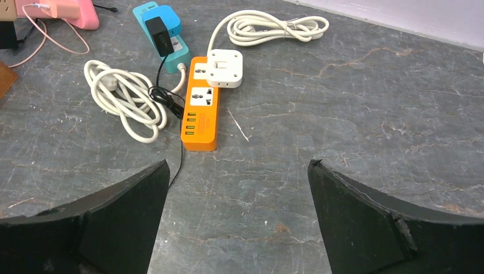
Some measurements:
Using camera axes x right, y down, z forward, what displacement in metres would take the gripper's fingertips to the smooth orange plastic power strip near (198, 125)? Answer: (-0.059, -0.034, 0.209)
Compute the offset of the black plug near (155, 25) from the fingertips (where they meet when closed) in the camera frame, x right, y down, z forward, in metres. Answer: (-0.130, -0.190, 0.229)
